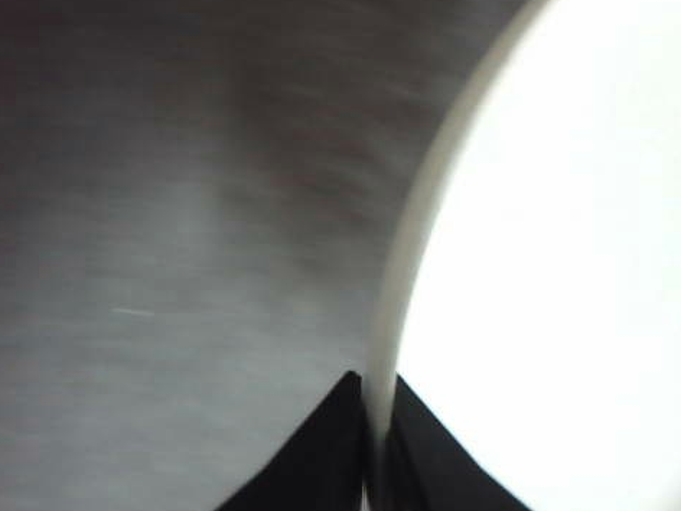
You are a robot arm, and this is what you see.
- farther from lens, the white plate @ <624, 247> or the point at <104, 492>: The point at <104, 492>.
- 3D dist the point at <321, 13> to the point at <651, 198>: 4.2 inches.
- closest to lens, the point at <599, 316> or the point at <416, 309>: The point at <416, 309>.
